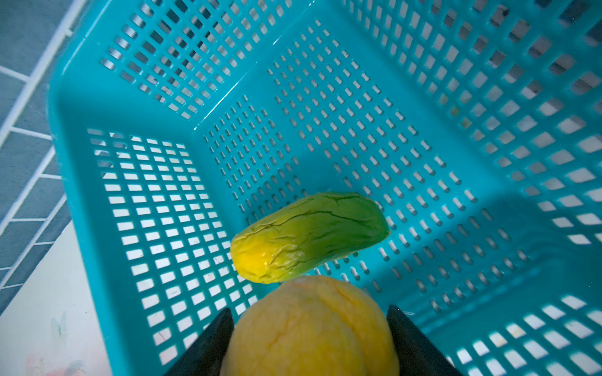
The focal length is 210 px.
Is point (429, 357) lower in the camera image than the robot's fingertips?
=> yes
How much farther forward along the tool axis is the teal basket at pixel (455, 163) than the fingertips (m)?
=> 0.086 m
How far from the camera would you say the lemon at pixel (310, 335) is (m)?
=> 0.067 m
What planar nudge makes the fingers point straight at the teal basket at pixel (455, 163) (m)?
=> 0.111 m to the right, 0.038 m up
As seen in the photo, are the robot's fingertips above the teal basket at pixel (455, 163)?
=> no
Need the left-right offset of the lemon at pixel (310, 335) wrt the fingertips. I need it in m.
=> 0.002 m to the right
